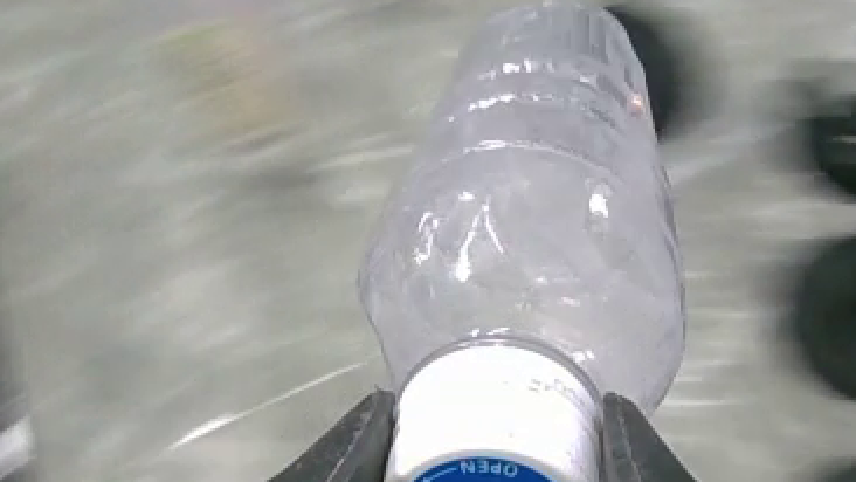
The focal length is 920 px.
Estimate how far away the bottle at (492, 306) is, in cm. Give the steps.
Physical span ≈ 6.2 cm
Edges: (369, 318), (681, 288)
Apparent span = √((681 − 369)² + (318 − 288)²) = 313 px
Distance from the camera = focal length × physical span ÷ apparent span = 920 × 6.2 ÷ 313 = 18.2 cm
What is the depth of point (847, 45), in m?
0.647
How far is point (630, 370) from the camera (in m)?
0.168
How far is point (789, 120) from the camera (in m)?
0.627
